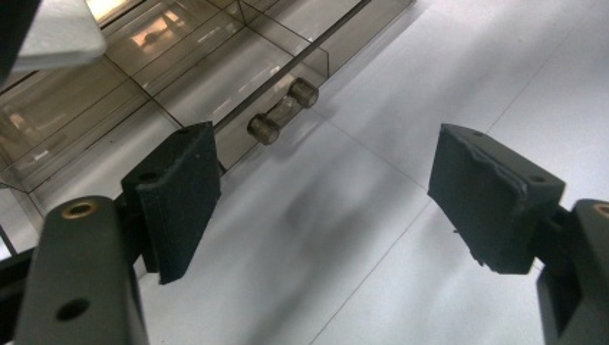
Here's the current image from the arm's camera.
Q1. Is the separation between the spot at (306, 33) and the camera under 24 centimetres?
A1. yep

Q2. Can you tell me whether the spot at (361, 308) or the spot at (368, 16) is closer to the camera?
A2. the spot at (361, 308)

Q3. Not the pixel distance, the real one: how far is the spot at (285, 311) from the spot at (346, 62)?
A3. about 12.2 centimetres

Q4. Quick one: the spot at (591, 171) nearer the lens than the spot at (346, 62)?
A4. yep

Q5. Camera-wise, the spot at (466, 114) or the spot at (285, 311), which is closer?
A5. the spot at (285, 311)

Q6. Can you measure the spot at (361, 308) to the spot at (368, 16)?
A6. about 15.2 centimetres

